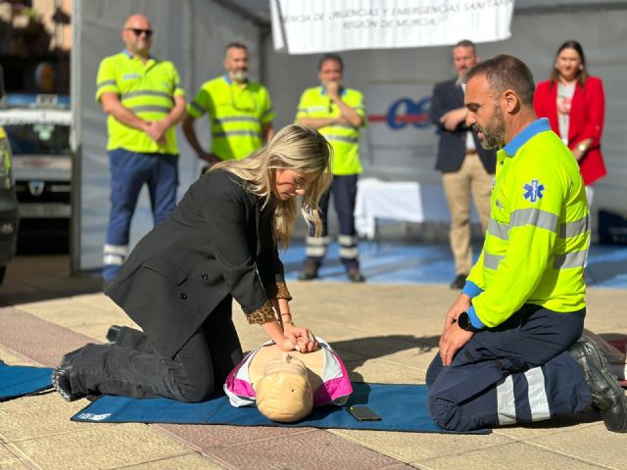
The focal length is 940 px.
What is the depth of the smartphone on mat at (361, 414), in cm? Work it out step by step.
Endpoints: (346, 408), (381, 419)
True span ≈ 14.6 cm
Span in pixels = √((381 − 346)² + (419 − 408)²) = 37 px
Depth = focal length × true span / span in pixels = 940 × 14.6 / 37 = 370.9 cm
